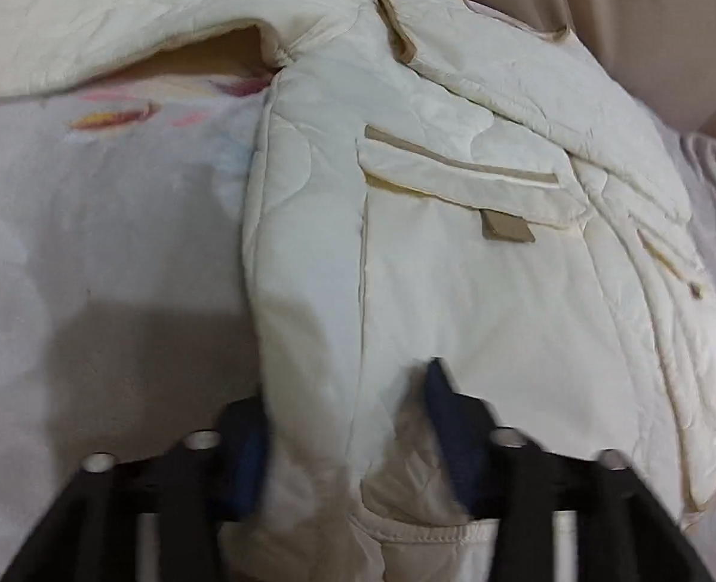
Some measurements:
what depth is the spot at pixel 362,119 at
roughly 6.7 inches

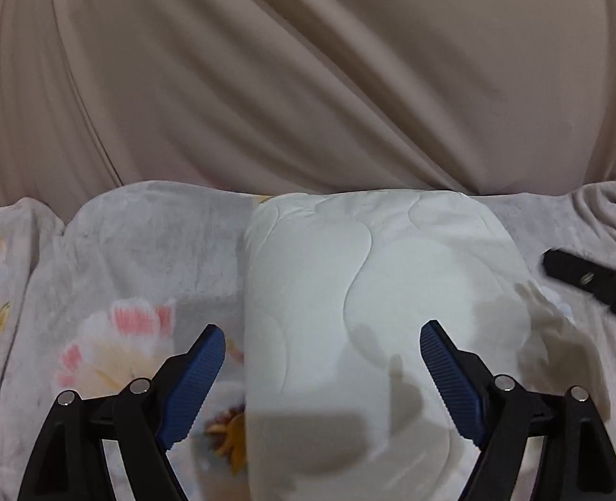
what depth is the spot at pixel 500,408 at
roughly 2.4 inches

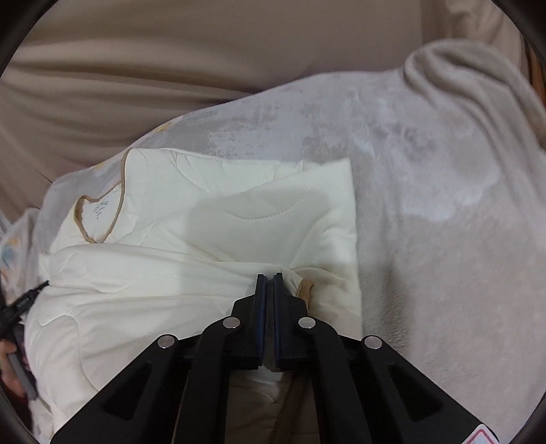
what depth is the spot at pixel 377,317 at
roughly 4.2 inches

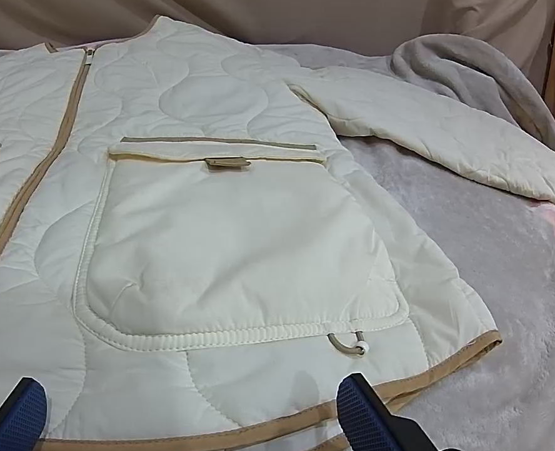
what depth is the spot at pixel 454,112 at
roughly 19.8 inches

